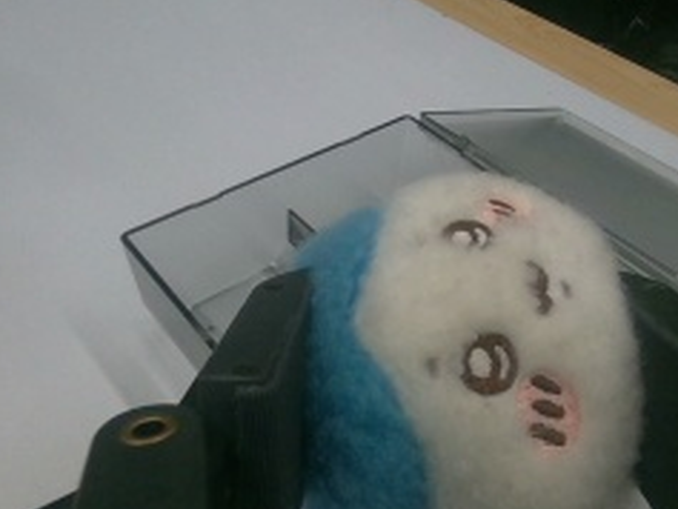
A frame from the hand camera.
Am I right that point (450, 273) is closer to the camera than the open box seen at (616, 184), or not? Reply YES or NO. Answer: YES.
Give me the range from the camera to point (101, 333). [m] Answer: ~0.227 m.
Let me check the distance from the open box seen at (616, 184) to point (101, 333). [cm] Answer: ~24.3 cm.
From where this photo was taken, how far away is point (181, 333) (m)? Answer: ~0.195 m.
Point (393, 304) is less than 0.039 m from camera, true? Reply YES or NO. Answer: NO.
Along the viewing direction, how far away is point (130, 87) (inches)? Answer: ~13.7 in.
